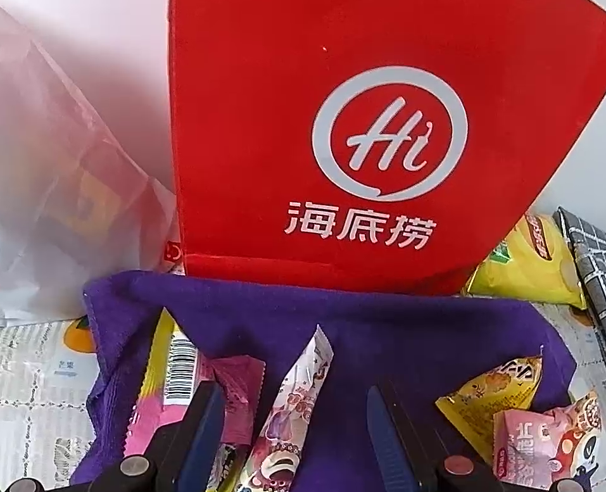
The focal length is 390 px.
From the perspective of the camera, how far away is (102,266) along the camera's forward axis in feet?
0.741

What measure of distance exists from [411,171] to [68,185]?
0.191 metres

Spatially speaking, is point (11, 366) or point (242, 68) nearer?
point (242, 68)

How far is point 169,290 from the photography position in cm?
24.4

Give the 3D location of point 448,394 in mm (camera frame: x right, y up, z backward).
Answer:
(107, -106, -255)

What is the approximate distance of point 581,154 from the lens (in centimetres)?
36.8

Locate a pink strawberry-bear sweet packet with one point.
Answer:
[284, 422]

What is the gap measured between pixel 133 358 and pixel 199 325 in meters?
0.057

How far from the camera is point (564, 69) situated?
152 millimetres

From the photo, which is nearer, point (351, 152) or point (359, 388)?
point (351, 152)

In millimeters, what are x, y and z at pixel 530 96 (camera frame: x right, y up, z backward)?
(119, 82, -169)

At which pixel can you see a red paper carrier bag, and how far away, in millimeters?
[366, 74], 166 millimeters

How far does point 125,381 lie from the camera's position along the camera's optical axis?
0.198 meters

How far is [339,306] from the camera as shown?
0.268 m

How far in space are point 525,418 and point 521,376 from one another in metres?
0.031

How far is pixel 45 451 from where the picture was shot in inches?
7.19

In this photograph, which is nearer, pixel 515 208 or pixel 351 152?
pixel 351 152

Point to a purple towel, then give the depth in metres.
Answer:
(366, 333), 0.281 metres

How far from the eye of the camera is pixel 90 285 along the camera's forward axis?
0.712 ft

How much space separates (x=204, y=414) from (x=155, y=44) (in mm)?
264
